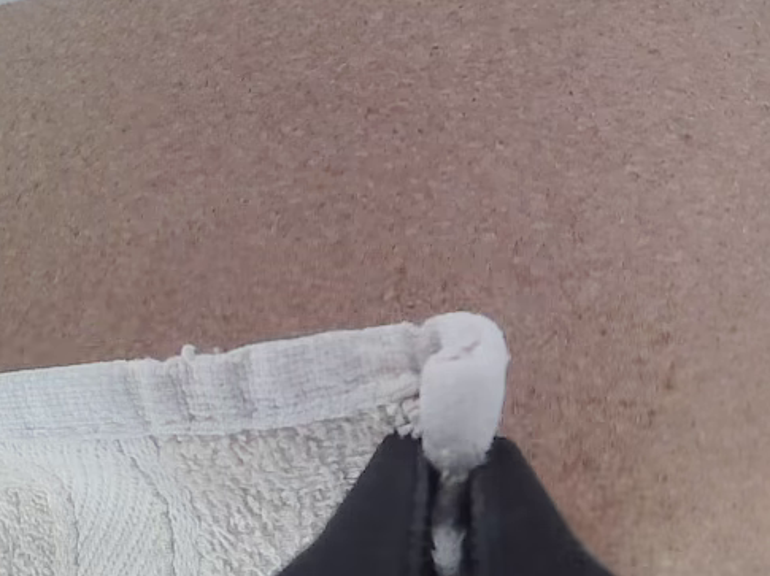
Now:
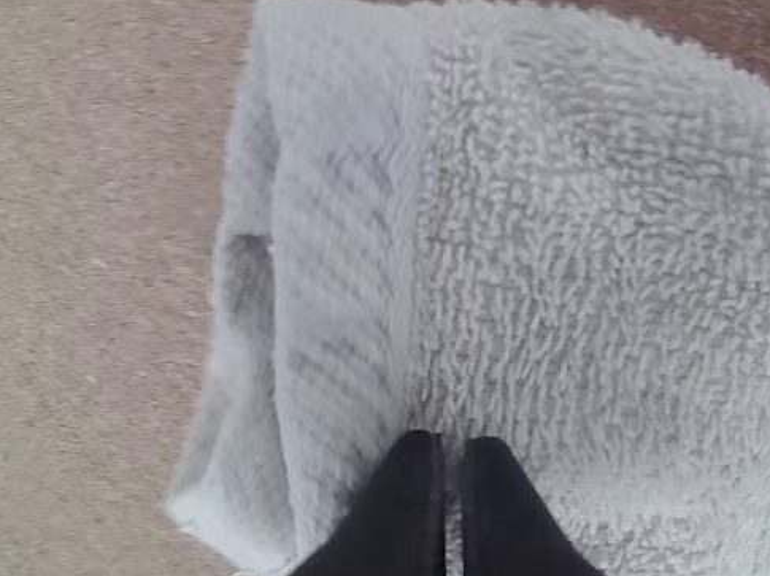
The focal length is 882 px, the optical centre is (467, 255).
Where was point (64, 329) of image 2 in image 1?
out of view
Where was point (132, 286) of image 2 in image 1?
out of view
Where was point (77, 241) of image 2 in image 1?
out of view
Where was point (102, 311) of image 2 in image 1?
out of view
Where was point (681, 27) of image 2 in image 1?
out of view
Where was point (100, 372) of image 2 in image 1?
out of view
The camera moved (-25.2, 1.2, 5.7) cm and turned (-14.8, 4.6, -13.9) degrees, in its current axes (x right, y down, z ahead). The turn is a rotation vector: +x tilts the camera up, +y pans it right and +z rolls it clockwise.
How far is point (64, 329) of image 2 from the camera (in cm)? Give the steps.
Match in image 1: out of view, so can't triangulate
Depth by eye ≈ 14.1 cm
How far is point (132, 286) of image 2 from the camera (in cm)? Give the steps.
Match in image 1: out of view, so can't triangulate
Depth by eye ≈ 14.0 cm
